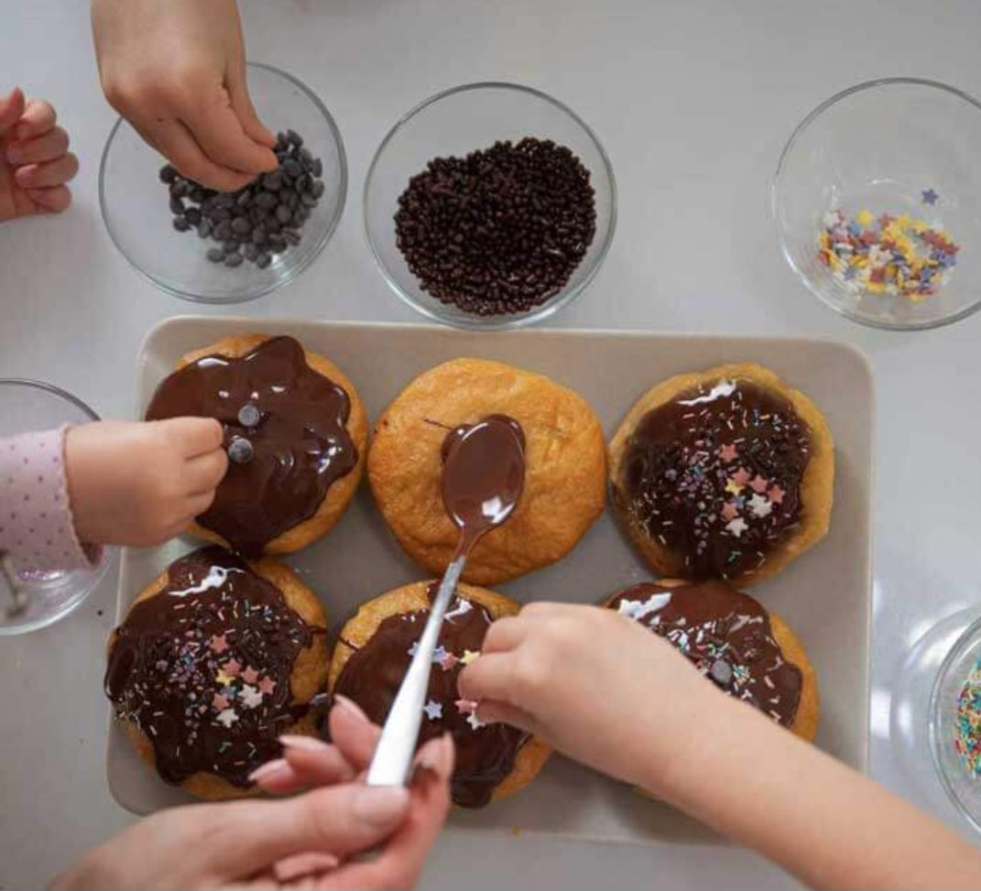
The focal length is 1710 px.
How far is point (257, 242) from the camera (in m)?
0.720
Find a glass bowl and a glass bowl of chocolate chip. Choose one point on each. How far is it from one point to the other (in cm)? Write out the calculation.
Glass bowl: pixel (462, 137), depth ≈ 72.8 cm
Glass bowl of chocolate chip: pixel (489, 206), depth ≈ 69.3 cm
Gap across the image ≈ 3.6 cm
Depth gap = 72.8 − 69.3 = 3.5 cm
Total distance = √(gap across the image² + depth gap²) = √(3.6² + 3.5²) = 5.0 cm
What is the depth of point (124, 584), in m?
0.707
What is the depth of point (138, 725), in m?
0.683
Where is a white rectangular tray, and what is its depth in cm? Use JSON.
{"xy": [596, 558], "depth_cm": 71.2}
